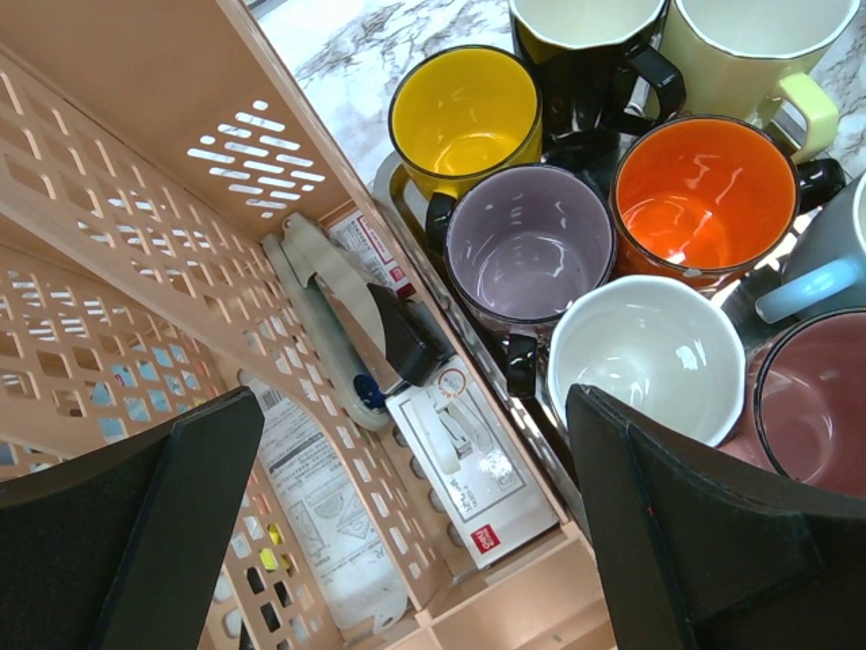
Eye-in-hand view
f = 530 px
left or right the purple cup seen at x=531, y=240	Right.
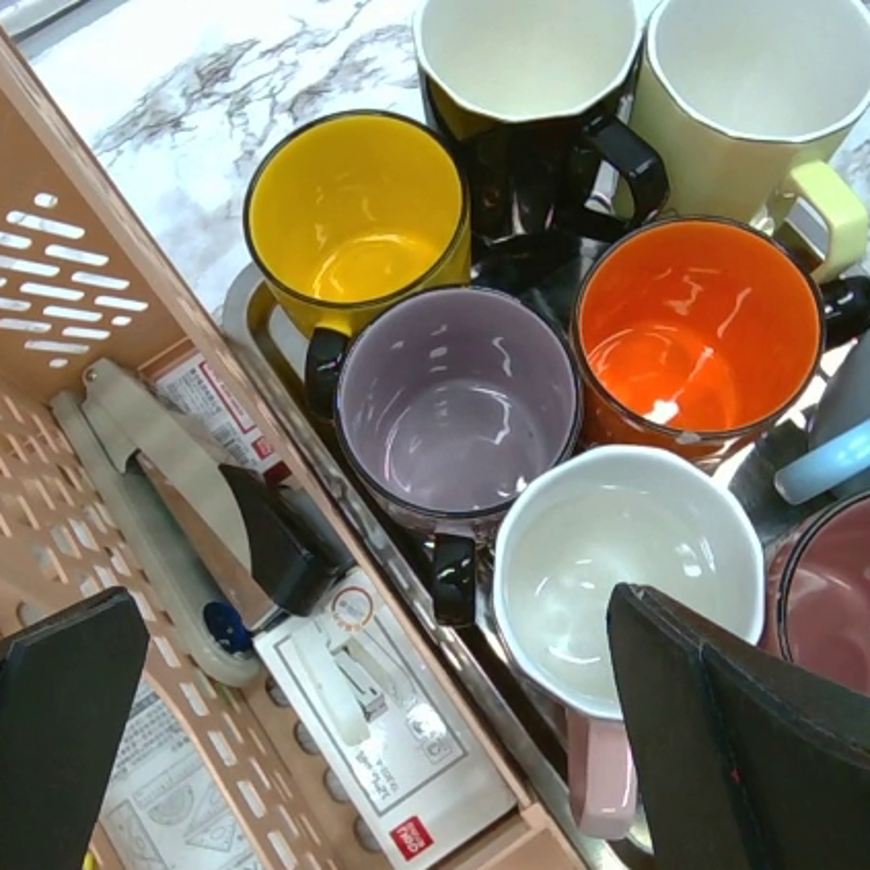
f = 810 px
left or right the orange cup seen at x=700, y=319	Right.
